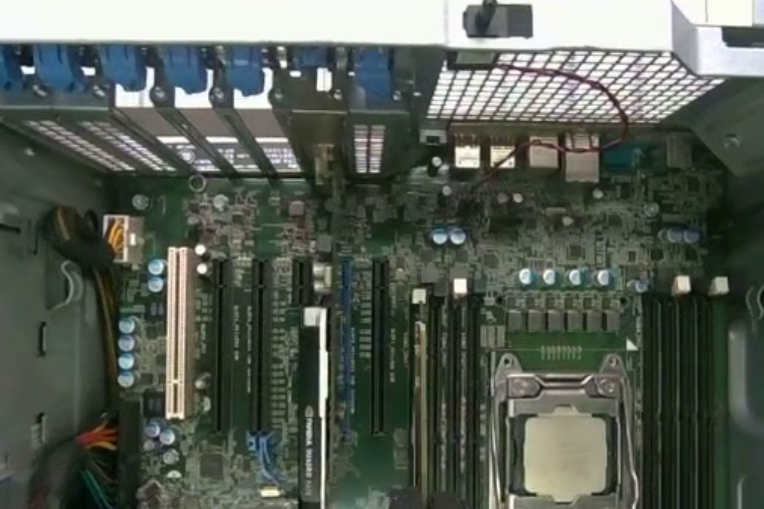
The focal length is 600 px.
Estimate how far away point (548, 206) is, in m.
0.319
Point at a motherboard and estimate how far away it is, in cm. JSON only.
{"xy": [499, 339], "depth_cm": 31.6}
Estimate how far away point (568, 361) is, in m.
0.317
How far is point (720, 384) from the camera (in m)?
0.318
